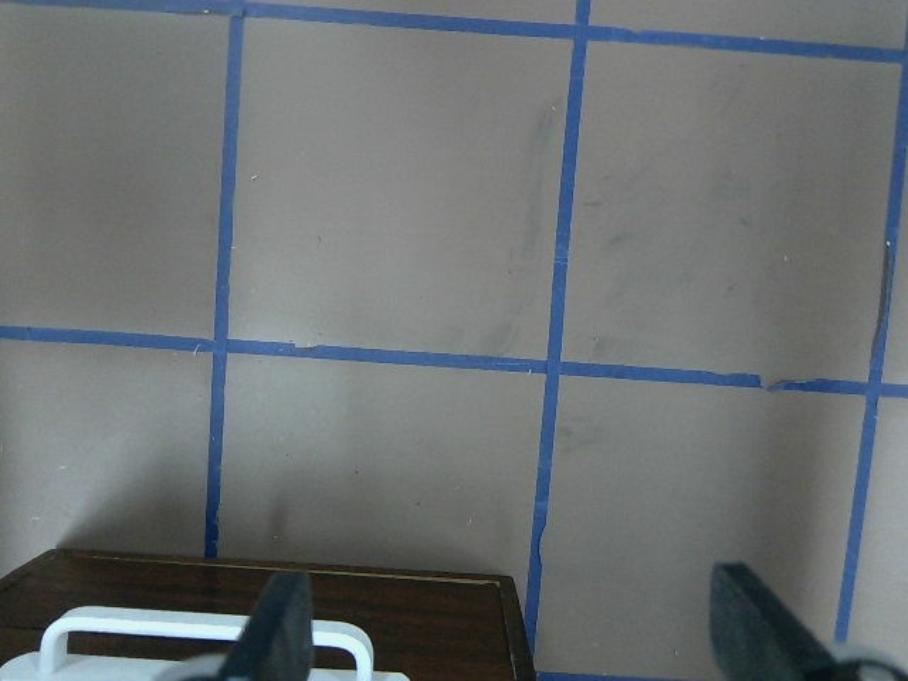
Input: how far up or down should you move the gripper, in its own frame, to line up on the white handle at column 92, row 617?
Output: 0.099m down
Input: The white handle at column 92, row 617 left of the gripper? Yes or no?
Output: yes
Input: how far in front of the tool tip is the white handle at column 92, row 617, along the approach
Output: 0.166m
